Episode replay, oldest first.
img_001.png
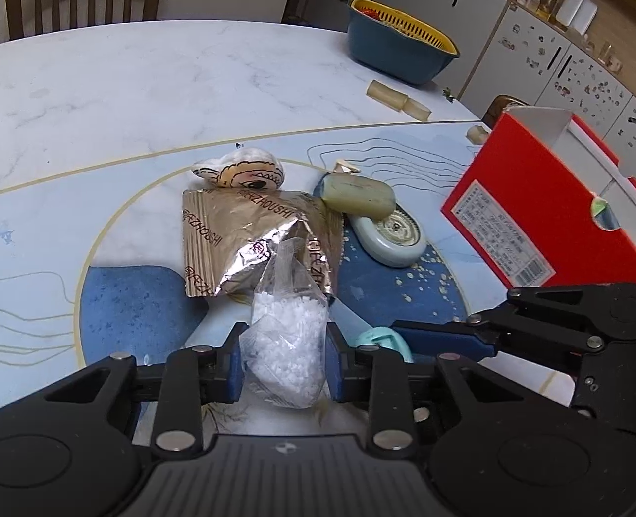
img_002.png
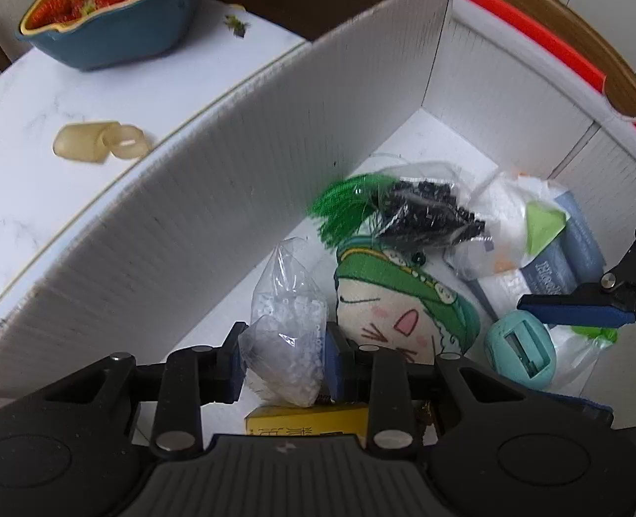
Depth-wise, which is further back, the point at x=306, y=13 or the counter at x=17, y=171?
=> The point at x=306, y=13.
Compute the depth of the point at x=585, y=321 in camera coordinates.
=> About 4.9 inches.
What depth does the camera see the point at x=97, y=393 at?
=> About 3.0 inches.
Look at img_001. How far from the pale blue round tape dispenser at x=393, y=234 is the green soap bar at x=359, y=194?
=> About 1.5 inches.
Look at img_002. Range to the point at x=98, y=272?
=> About 4.1 inches.
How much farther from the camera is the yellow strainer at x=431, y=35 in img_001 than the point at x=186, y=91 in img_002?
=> 10.9 inches.
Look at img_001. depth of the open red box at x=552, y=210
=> About 9.2 inches.
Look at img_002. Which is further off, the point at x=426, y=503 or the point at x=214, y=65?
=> The point at x=214, y=65.
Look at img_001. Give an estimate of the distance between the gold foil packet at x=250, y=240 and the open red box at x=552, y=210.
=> About 8.5 inches.
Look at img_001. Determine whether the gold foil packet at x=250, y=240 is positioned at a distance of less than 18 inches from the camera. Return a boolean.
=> True
